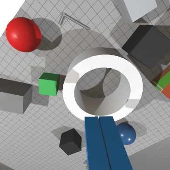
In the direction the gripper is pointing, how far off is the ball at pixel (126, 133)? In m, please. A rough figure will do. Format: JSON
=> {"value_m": 0.06}
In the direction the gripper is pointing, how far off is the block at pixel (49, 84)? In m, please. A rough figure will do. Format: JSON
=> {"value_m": 0.07}
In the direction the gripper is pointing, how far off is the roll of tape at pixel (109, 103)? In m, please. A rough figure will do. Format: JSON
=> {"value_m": 0.07}
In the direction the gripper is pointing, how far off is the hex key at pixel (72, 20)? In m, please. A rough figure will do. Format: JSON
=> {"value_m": 0.10}
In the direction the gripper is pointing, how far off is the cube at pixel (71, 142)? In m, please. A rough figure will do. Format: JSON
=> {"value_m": 0.07}
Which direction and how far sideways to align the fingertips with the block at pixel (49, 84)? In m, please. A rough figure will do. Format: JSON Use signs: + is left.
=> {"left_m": 0.06}
